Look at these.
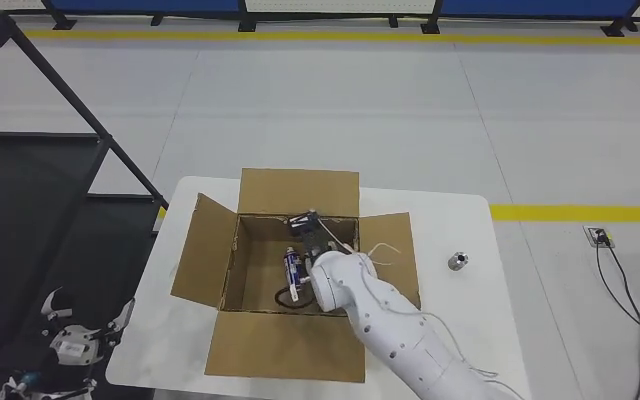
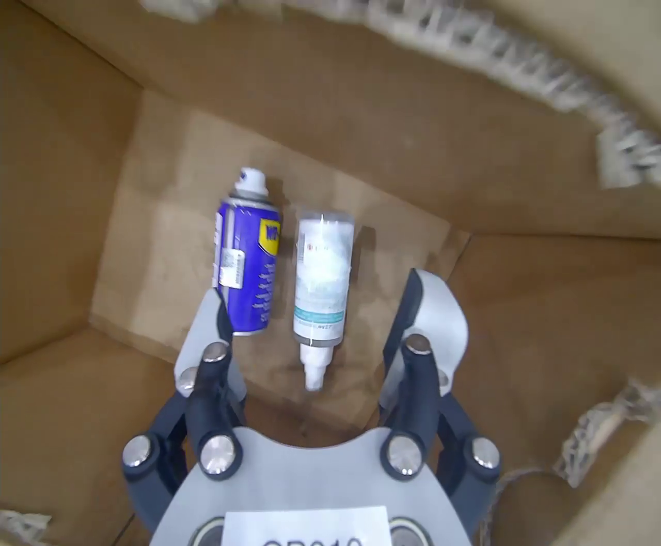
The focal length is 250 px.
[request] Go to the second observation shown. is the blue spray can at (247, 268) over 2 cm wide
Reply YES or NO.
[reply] YES
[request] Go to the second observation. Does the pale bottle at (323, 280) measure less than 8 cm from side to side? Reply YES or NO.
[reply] YES
